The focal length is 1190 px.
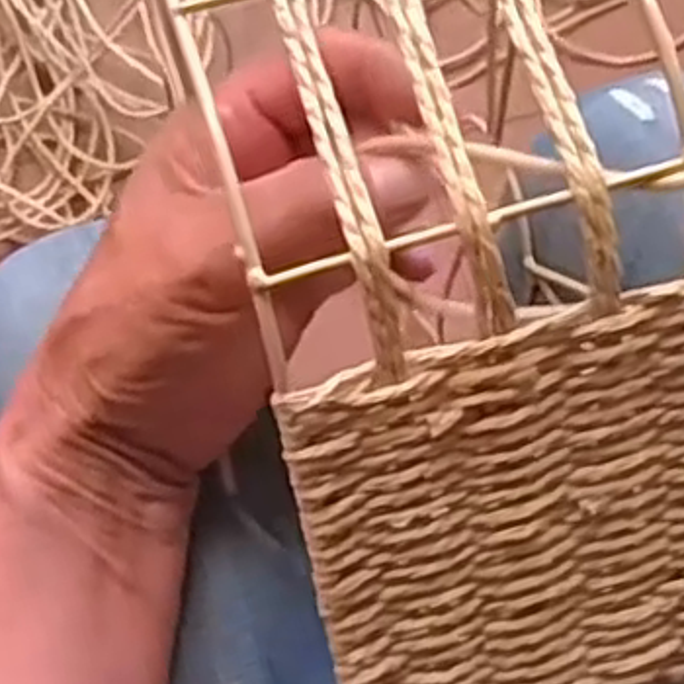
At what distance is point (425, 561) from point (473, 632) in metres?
0.035

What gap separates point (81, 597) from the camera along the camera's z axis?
335 mm

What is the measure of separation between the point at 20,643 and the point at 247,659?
0.082 m

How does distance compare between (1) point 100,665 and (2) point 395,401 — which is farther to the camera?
(1) point 100,665

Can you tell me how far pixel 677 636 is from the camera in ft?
1.213

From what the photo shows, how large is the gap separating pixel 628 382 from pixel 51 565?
166 millimetres

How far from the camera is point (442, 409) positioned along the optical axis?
30.8 centimetres

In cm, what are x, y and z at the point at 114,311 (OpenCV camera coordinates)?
(-6.2, -0.8, 32.1)

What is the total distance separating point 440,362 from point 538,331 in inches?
1.03

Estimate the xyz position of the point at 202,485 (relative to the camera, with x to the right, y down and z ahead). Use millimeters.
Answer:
(-46, 47, 384)

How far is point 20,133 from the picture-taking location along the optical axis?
84.9 cm

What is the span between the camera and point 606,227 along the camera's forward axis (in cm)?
29.1

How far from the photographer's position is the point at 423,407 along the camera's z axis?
306 mm

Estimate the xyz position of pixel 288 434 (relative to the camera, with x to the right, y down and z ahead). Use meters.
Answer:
(-0.014, 0.023, 0.299)

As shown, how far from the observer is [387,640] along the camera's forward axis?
34.6 centimetres

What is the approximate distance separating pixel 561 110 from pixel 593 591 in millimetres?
147

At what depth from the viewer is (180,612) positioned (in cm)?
36.5

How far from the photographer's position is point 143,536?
349 millimetres

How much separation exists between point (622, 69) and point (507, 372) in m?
0.658
